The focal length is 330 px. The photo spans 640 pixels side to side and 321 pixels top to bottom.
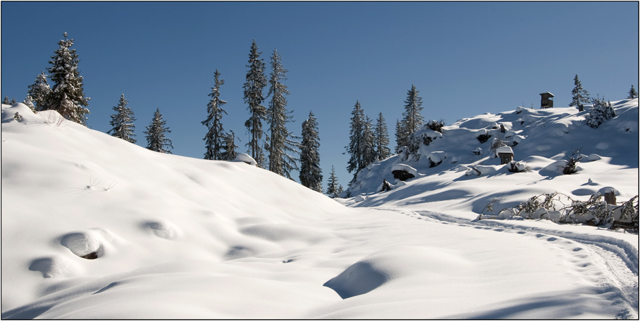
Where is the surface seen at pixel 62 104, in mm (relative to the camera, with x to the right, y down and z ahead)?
(-18248, -3946, 23516)

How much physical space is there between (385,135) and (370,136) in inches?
213

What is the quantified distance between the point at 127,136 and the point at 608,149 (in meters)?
40.3

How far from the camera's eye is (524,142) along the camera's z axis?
25312 millimetres

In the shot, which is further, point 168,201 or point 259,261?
point 168,201

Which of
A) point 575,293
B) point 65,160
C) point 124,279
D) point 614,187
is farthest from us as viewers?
point 614,187

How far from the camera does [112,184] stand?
6.64m

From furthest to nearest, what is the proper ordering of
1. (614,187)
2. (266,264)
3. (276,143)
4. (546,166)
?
(276,143)
(546,166)
(614,187)
(266,264)

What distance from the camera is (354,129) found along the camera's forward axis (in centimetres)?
4738

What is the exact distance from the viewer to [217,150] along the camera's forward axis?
100 feet

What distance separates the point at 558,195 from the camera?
11.2 meters

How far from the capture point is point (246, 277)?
373cm

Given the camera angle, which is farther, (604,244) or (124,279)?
(604,244)

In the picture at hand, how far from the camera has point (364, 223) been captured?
30.9ft

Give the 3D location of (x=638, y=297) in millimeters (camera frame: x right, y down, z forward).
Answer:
(2547, 1097, 2650)

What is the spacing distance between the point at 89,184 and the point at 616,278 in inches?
311

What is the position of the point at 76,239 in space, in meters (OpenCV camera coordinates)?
(-3.39, 1.09, 4.61)

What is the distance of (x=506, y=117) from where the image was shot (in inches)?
1318

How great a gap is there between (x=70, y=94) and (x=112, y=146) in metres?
20.4

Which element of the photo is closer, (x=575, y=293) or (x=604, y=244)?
(x=575, y=293)

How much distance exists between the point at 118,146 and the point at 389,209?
1094 cm

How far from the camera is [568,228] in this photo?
669 centimetres

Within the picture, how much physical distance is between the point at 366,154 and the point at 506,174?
2747 centimetres
